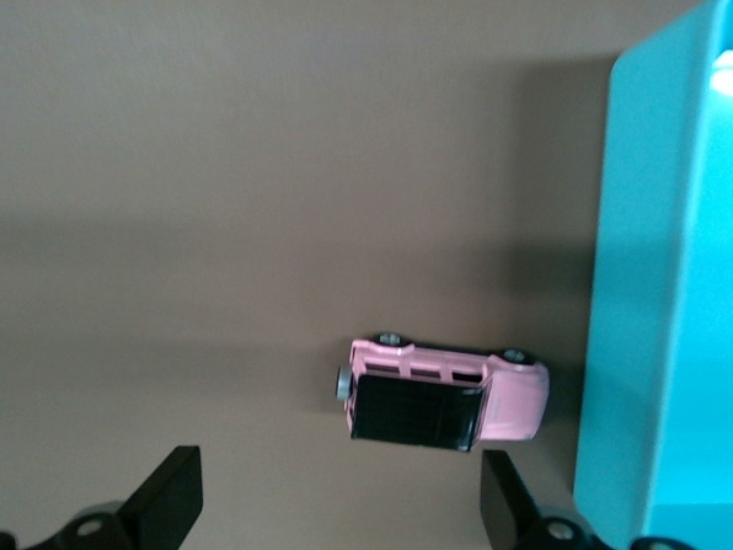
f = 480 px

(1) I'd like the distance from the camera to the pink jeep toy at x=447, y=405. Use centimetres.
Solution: 26.3 centimetres from the camera.
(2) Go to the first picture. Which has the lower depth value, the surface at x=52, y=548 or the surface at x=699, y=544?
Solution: The surface at x=52, y=548 is in front.
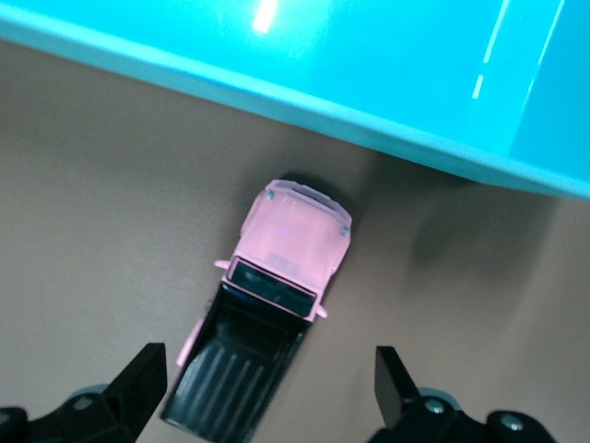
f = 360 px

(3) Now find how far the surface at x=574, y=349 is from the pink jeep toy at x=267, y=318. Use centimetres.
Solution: 18.3 centimetres or so.
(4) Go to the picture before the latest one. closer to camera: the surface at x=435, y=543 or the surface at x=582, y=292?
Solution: The surface at x=582, y=292, by the look of it.
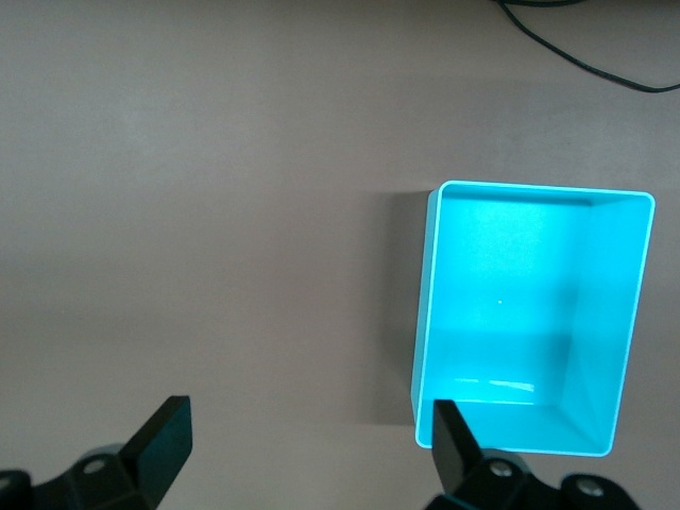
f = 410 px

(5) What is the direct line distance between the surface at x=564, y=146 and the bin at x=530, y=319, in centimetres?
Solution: approx 23.7 centimetres
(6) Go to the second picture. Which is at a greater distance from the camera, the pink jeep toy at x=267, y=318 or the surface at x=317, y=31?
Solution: The surface at x=317, y=31, by depth.
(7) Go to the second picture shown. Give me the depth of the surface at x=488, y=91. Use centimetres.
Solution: It's 18.9 centimetres away.
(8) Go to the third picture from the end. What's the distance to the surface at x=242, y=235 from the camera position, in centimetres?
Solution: About 28.7 centimetres.
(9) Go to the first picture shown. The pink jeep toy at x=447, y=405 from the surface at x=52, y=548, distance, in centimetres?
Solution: Approximately 19.7 centimetres.
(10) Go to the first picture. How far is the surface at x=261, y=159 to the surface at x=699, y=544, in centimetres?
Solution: It's about 36.4 centimetres.
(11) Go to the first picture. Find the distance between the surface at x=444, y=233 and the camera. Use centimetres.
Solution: Somewhere near 28.4 centimetres.
